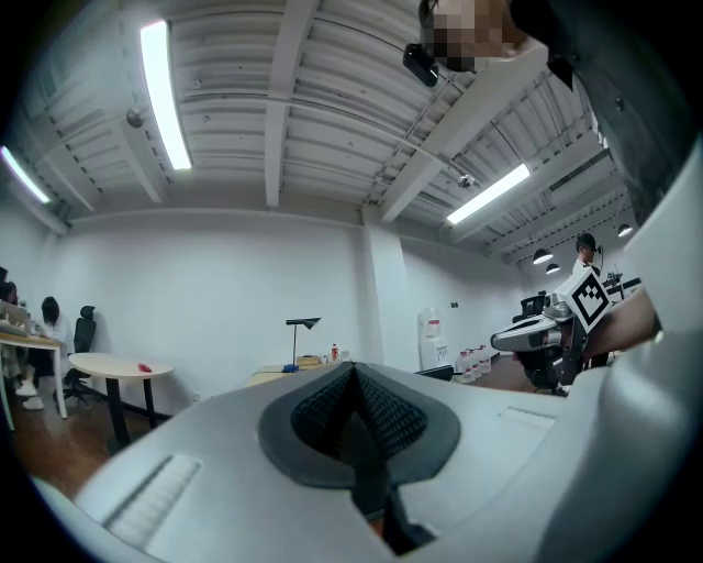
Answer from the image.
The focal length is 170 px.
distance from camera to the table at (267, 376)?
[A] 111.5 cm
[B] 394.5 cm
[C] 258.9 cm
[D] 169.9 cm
A
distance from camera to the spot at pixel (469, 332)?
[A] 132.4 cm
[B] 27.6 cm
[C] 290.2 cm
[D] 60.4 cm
C
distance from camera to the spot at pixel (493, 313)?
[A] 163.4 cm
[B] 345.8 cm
B
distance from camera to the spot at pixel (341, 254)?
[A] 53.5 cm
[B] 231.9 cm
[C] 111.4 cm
B
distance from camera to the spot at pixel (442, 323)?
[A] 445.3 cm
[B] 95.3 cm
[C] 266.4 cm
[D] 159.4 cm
C
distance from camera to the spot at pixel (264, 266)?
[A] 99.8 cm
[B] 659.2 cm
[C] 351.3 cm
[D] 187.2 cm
D
